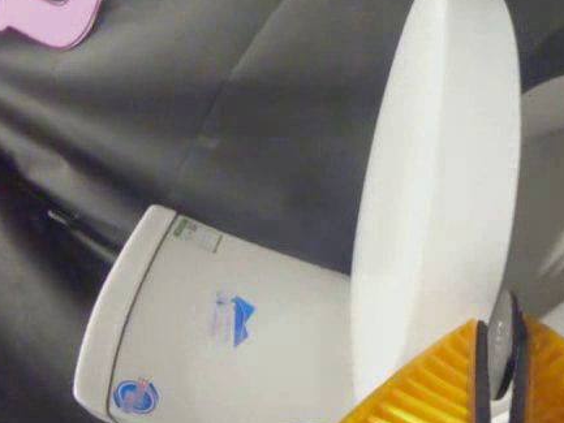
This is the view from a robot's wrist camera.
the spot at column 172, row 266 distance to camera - 54.4 centimeters
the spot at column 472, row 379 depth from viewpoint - 9.8 centimeters
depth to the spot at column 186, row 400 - 41.3 centimeters
